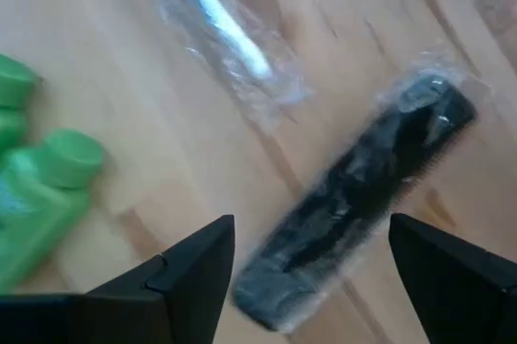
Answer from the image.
How far am I from the green bottle at (32, 192), measured at the fingertips?

Roughly 11.8 cm.

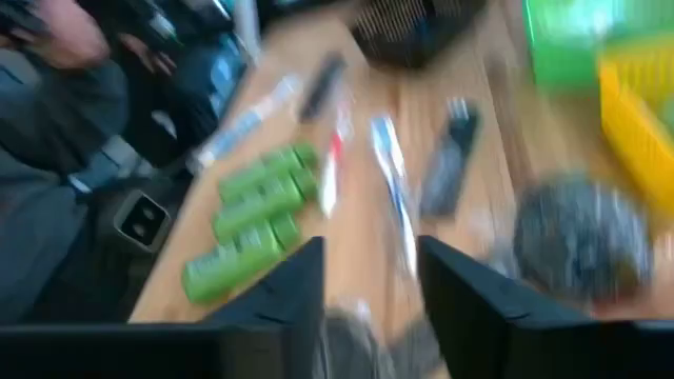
How far am I from the yellow basket at (637, 63), measured at the fingertips?

Roughly 24.7 cm.

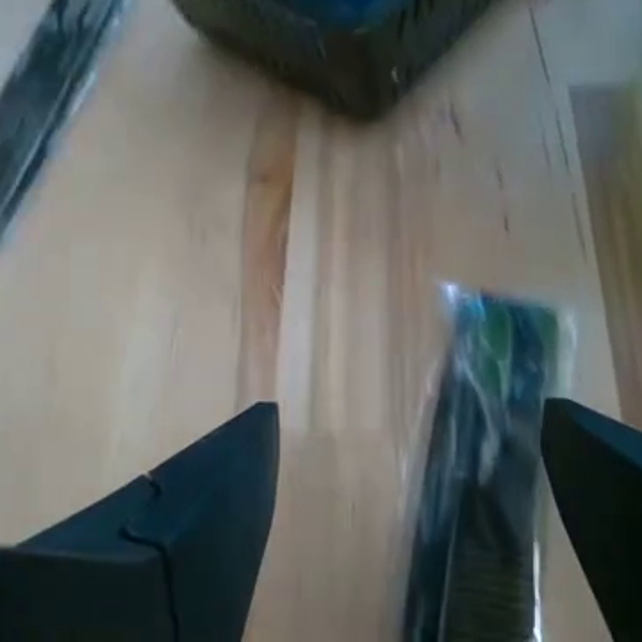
How far am I from the black basket at (352, 59), measured at the fingertips?

Roughly 11.8 cm.

